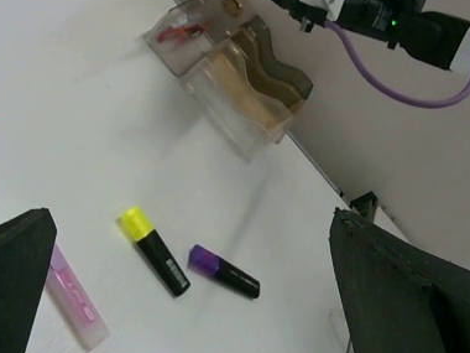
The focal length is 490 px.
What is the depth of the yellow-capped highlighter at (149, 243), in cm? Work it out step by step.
Real span ≈ 10.4 cm
Edge pixels: (125, 212), (185, 291)
Span in the image = √((185 − 125)² + (291 − 212)²) = 99 px
Distance = focal length × real span / span in the image = 490 × 10.4 / 99 = 51.5 cm
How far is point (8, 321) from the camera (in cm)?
11.8
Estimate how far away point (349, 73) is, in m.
0.847
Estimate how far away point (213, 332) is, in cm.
52.3
